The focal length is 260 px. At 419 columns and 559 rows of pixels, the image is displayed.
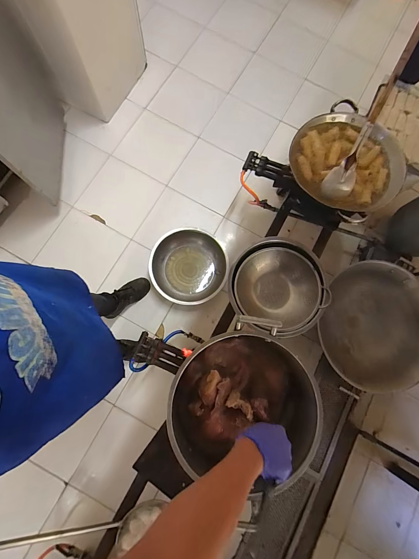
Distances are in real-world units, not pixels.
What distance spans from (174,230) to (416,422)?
1611mm

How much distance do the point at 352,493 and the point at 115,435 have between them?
118.4 centimetres

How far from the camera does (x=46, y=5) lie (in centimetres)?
100.1

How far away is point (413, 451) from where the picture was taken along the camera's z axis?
128.5 cm

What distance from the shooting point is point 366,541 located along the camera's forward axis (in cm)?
118.8

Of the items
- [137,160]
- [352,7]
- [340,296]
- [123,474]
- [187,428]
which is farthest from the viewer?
[352,7]

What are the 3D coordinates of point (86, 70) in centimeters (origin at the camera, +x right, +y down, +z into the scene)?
(-59.4, -100.9, 125.7)

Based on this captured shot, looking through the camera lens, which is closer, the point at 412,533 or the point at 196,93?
the point at 412,533

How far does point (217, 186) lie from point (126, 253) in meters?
0.648

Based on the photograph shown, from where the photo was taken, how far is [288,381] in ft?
2.741

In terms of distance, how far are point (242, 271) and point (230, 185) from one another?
0.644 metres

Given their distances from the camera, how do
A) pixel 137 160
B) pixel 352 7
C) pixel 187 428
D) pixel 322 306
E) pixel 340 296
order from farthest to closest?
pixel 352 7 → pixel 137 160 → pixel 340 296 → pixel 322 306 → pixel 187 428

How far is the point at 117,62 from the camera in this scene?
1286mm

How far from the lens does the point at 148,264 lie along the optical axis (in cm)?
142.9

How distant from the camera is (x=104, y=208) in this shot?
146.7 centimetres

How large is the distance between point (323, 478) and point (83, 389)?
1.306m

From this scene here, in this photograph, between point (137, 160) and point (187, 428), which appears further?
point (137, 160)

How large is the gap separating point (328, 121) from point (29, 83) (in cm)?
142.4

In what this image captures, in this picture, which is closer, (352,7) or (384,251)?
(384,251)

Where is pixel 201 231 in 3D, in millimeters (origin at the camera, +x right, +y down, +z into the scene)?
(-45, -250, 1367)

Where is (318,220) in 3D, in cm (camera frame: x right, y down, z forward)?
(49.9, -27.0, 119.4)

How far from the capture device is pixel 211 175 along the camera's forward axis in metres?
1.529

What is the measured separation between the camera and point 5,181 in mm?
1225
